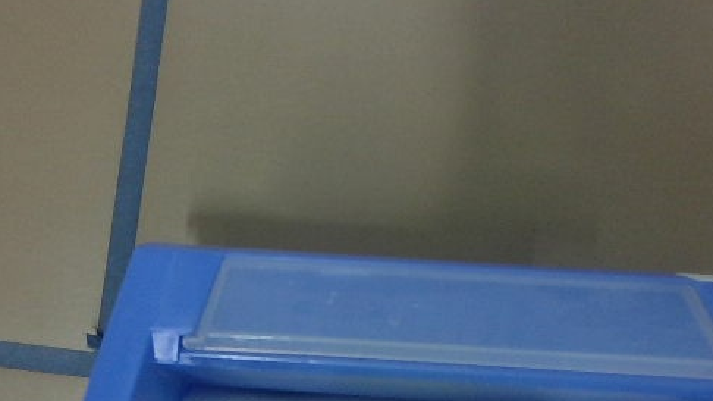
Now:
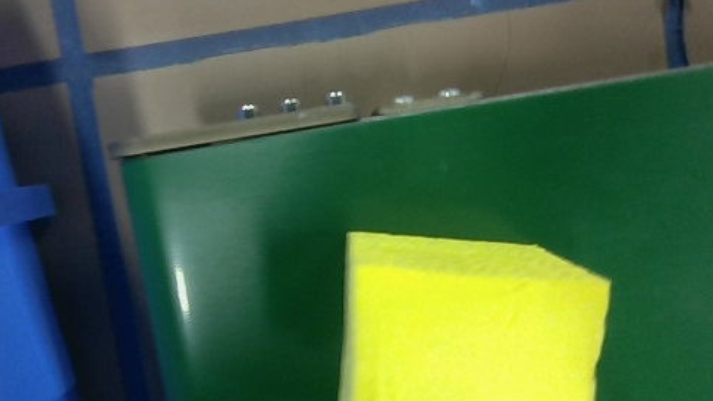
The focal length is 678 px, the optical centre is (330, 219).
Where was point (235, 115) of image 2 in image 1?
out of view
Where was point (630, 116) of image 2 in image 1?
out of view
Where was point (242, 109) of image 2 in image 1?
out of view
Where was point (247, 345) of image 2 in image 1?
out of view
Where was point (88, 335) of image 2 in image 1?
out of view
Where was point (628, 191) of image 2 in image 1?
out of view
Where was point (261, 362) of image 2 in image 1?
out of view
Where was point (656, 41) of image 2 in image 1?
out of view
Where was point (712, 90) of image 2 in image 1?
out of view
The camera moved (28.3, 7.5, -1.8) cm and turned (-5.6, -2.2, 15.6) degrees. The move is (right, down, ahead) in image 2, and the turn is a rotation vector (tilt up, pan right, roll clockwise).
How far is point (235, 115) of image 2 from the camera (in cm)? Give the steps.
In image 1: out of view, so can't triangulate
Estimated depth ≈ 28.0 cm
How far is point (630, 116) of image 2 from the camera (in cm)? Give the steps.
In image 1: out of view, so can't triangulate
Estimated depth ≈ 20.8 cm
